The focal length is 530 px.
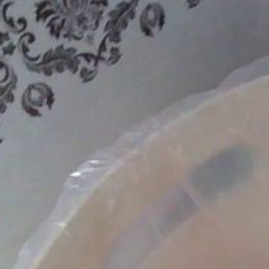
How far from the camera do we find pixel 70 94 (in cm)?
22.4

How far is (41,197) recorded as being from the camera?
241 millimetres

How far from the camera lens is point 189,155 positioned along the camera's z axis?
201 millimetres

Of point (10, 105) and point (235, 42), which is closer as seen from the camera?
point (10, 105)

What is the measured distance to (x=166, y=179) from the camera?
0.20m

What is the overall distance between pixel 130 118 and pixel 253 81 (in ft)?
0.23

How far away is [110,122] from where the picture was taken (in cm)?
24.5

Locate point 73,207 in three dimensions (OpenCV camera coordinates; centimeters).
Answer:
(-2.0, 2.5, 18.0)

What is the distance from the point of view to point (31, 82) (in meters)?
0.21

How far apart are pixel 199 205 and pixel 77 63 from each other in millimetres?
75

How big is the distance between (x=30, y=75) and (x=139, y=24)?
52mm

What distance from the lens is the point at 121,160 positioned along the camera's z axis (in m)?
0.19

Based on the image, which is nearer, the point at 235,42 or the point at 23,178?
the point at 23,178

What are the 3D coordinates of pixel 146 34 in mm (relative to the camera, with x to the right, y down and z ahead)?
(5, -43, 233)

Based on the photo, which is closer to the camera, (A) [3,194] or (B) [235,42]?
(A) [3,194]

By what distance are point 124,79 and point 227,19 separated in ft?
0.21

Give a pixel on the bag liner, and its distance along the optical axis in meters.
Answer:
[92, 180], 0.186 meters

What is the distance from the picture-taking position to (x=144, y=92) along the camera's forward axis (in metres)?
0.25
